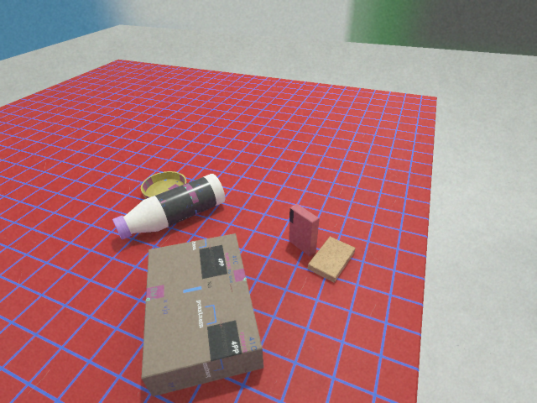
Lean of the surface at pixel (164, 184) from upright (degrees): 89
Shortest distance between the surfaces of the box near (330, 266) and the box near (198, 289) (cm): 8.0
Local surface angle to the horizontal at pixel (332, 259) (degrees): 0
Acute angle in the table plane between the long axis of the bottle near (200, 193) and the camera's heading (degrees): 56
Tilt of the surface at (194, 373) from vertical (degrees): 0
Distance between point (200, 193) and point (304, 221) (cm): 16.2
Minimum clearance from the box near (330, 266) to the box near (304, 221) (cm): 0.5
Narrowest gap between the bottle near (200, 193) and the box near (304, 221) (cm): 11.7
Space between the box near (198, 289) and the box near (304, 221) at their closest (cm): 7.1
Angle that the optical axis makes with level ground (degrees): 39
